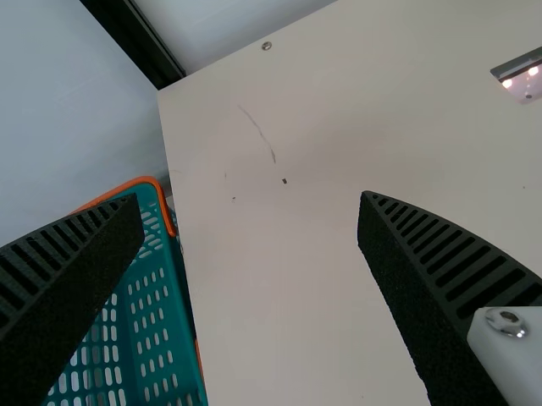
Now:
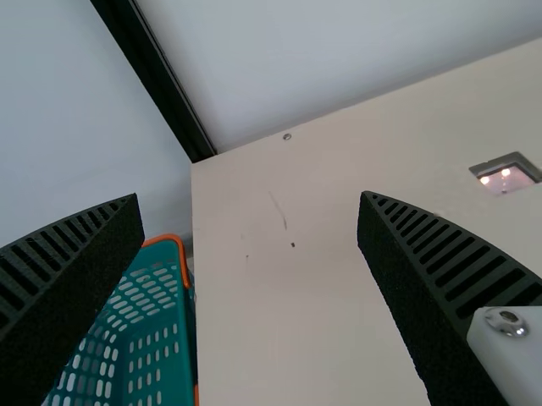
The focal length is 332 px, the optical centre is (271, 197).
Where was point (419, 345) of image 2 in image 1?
on the gripper
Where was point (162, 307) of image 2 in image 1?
[153, 249]
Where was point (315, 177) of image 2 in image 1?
[303, 95]
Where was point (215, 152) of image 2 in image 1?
[183, 74]
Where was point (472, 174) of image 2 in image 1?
[493, 77]
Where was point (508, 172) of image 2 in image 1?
[536, 70]
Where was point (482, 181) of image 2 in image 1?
[504, 85]
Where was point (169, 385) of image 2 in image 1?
[173, 322]
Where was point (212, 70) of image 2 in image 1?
out of view
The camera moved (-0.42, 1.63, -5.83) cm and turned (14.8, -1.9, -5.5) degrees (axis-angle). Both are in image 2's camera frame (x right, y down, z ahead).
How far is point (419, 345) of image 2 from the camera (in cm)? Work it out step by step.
Match in image 1: it moves with the camera, so can't triangulate
Depth: about 8.4 cm
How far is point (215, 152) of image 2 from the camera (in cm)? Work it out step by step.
Match in image 1: (183, 74)
Lens distortion: small
With the camera's turn undone = (183, 74) rotated by (-14.8, 1.9, 5.5) degrees = (207, 159)
Shift in x = 207 - 215 = -8 px, too small to triangulate
Depth: about 58.1 cm
